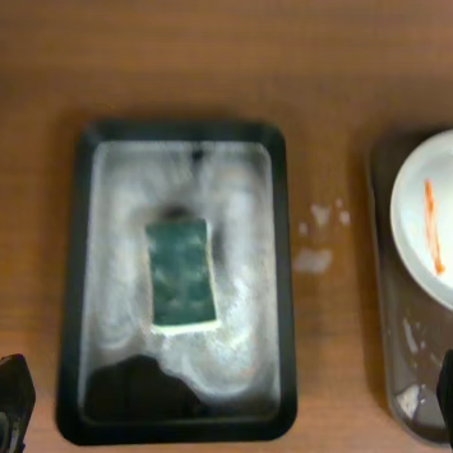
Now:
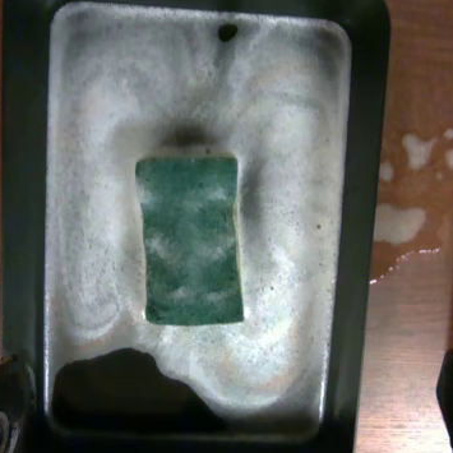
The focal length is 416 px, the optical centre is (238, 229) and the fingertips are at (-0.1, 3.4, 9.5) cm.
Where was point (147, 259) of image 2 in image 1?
[152, 287]
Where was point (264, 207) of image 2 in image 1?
[226, 253]
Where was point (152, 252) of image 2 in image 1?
[155, 278]
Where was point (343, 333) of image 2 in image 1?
[283, 331]
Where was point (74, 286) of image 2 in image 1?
[103, 312]
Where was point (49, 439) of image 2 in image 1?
[81, 429]
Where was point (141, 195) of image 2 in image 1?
[149, 245]
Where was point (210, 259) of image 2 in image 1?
[192, 281]
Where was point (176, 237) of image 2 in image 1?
[170, 268]
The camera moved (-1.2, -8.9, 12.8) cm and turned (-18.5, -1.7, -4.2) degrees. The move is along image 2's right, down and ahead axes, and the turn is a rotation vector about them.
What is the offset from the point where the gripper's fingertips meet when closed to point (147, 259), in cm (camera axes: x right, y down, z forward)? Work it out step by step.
Match in image 1: (152, 287)
Lens distortion: small
Without the rotation = (152, 287) rotated by (18.5, 1.7, 4.2) degrees = (165, 145)
Shift in y = 145 - 259 = -114 px
Pixels from centre = 145 - 229 = -84 px
Depth = (focal length · move down - pixels from centre · move ahead) / shift = (416 · (-8.9) - (-84) · 12.8) / (-114) = (-3702.4 - (-1075.2)) / (-114) = -2627.2 / (-114) = 23.0 cm
Right of the camera = (x - centre x) · depth / focal length = (147 - 238) · 23.0 / 416 = -5.0 cm
Down from the camera = (y - centre y) · depth / focal length = (259 - 229) · 23.0 / 416 = 1.7 cm
Offset = (right, down, depth) - fingertips = (-5.0, 1.7, 23.0) - (-0.1, 3.4, 9.5) = (-4.9, -1.7, 13.5) cm
Would closing now pinch that exact spot? no
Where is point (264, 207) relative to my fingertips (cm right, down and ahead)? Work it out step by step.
Match in image 1: (226, 253)
Lens distortion: small
Without the rotation = (226, 253) rotated by (18.5, 1.7, 4.2) degrees = (242, 116)
Shift in y = 116 - 207 = -91 px
Pixels from centre = 116 - 229 = -113 px
Depth = (focal length · move down - pixels from centre · move ahead) / shift = (416 · (-8.9) - (-113) · 12.8) / (-91) = (-3702.4 - (-1446.4)) / (-91) = -2256 / (-91) = 24.8 cm
Right of the camera = (x - centre x) · depth / focal length = (264 - 238) · 24.8 / 416 = 1.6 cm
Down from the camera = (y - centre y) · depth / focal length = (207 - 229) · 24.8 / 416 = -1.3 cm
Offset = (right, down, depth) - fingertips = (1.6, -1.3, 24.8) - (-0.1, 3.4, 9.5) = (1.7, -4.7, 15.3) cm
Would closing now pinch that exact spot? no
